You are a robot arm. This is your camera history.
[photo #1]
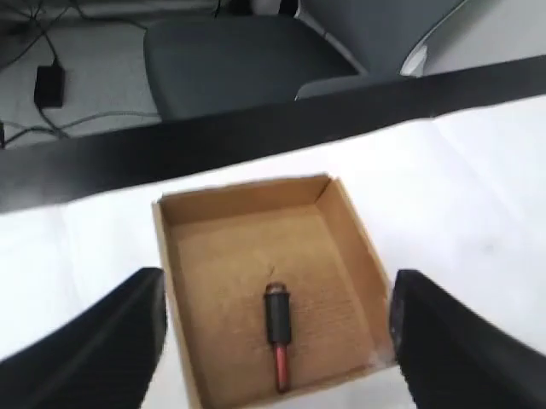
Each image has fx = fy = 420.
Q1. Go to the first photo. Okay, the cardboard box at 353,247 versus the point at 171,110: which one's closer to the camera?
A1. the cardboard box at 353,247

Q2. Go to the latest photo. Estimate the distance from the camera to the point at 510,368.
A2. 70 millimetres

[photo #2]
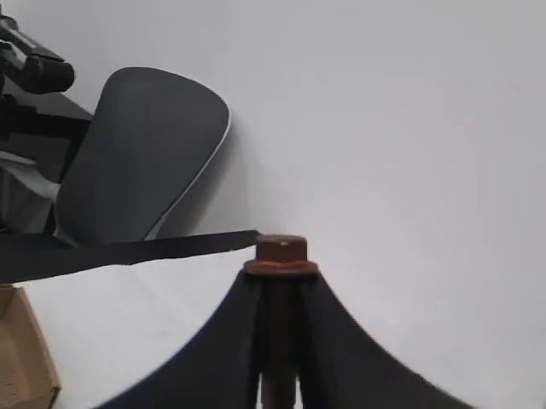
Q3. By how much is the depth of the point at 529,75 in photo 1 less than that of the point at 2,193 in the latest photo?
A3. 1218 millimetres

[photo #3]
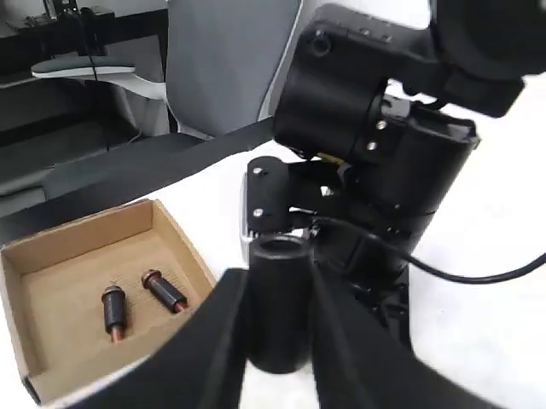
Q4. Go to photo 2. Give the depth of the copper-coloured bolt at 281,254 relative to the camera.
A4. 112 millimetres

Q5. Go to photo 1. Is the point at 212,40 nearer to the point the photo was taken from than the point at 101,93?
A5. yes

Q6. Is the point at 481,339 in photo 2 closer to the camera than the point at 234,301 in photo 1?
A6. no

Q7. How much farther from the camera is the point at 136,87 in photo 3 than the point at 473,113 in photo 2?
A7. 519 millimetres

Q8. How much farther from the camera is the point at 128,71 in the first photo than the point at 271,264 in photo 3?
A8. 1346 millimetres

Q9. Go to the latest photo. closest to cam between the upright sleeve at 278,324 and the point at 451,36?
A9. the upright sleeve at 278,324

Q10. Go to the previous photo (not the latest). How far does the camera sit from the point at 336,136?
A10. 857 millimetres

